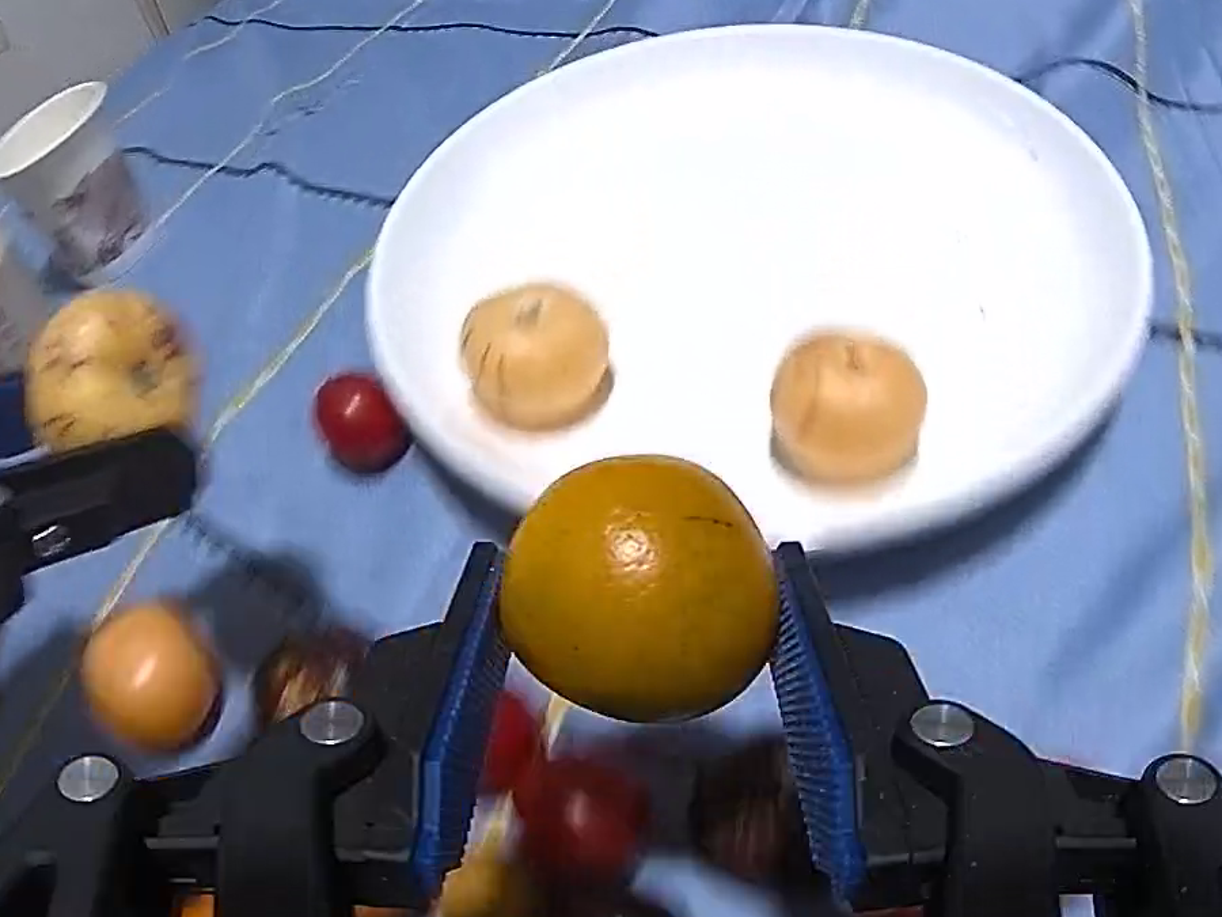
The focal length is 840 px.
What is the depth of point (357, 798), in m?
0.07
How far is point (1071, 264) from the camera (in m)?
0.25
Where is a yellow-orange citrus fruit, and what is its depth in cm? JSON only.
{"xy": [637, 588], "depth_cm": 10.0}
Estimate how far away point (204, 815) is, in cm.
6.4
